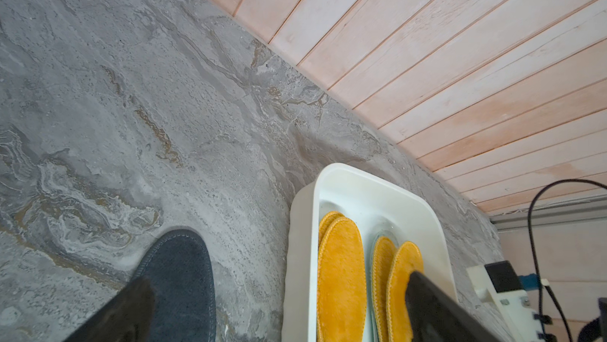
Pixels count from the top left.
end effector advance needed to reach the yellow insole at (408,258): 183 millimeters
jaw tips to the white storage box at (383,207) forward along the gripper's pointing direction: 230 millimeters
the yellow insole at (408,258) left-right relation to gripper: right
